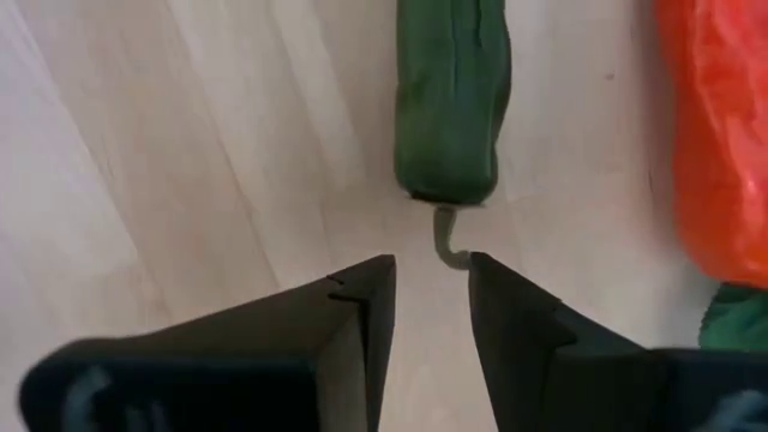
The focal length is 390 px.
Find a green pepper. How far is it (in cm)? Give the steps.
Pixel: (450, 97)
Opposite edges: (395, 133), (498, 135)
Size in the image = √((498 - 395)² + (135 - 133)²) = 103 px
True size ≈ 2.8 cm
Distance = focal length × true size / size in the image = 390 × 2.8 / 103 = 10.6 cm
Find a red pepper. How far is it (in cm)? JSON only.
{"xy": [720, 132], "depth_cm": 11.6}
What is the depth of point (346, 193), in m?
0.14
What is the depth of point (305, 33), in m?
0.13
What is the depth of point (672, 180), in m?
0.14
